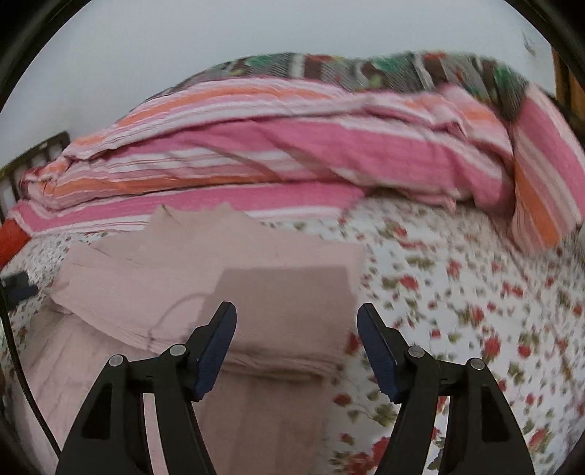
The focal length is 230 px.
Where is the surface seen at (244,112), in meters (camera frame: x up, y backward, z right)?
(0.205, -0.287, -0.078)

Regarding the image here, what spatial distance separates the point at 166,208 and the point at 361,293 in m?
0.313

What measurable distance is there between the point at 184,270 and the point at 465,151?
1.388 feet

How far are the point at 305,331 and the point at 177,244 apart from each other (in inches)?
7.95

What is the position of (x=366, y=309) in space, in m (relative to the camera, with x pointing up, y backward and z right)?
(-0.029, -0.104, 0.034)

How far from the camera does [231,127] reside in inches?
11.60

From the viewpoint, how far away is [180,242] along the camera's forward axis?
0.261 m

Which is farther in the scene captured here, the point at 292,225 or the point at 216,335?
the point at 292,225

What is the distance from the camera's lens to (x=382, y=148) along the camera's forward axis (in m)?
0.283

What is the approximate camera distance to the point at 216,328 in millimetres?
89

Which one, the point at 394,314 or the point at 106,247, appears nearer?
the point at 394,314

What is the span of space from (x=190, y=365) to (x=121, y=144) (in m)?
0.468

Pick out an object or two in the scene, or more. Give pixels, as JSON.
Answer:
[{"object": "red pillow", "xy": [11, 238]}]

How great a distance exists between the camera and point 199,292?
180mm

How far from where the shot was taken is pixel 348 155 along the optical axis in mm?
291

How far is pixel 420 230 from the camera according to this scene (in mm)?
276

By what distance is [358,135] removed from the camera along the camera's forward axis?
284mm

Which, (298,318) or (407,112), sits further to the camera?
(407,112)
